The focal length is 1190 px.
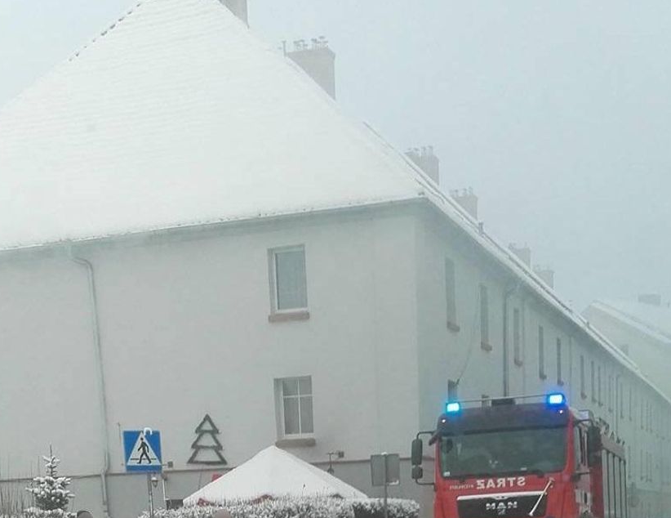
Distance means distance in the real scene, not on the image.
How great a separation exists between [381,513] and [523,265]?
102ft

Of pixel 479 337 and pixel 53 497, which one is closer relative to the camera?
pixel 53 497

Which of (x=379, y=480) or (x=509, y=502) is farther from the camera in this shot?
(x=379, y=480)

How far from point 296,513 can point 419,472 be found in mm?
3113

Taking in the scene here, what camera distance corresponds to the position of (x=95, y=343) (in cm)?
2875

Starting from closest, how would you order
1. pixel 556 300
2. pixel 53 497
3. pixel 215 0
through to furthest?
pixel 53 497 → pixel 215 0 → pixel 556 300

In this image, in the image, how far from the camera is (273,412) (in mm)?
26869

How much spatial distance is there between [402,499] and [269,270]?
21.3 feet

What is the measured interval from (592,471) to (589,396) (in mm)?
33315

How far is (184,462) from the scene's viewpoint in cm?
2742

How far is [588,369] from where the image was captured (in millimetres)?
50971

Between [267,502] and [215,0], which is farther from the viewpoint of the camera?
[215,0]

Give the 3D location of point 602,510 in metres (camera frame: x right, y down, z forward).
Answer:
(4.27, 4.01, 18.88)

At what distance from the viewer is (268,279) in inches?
1077

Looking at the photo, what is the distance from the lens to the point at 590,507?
17647 mm

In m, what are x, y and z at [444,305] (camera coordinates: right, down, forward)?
(2.64, 1.12, 28.70)

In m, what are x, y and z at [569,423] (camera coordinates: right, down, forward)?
(3.28, 2.31, 16.63)

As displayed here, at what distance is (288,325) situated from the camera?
27115 mm

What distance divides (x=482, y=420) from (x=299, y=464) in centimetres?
759

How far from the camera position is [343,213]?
26.7 metres

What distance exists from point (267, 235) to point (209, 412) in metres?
4.32

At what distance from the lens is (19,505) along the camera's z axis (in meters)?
27.1

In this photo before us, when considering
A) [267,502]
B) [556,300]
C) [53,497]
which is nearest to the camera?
[267,502]
